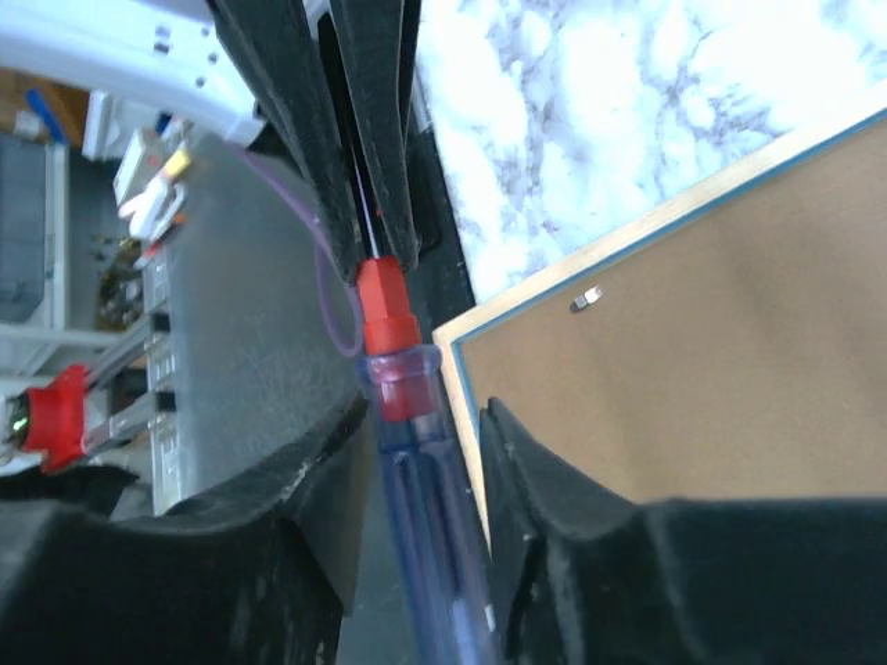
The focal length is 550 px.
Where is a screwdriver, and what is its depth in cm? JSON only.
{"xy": [433, 513], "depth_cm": 11.9}
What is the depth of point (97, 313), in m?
2.050
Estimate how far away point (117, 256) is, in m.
2.147
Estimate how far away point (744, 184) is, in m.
0.298
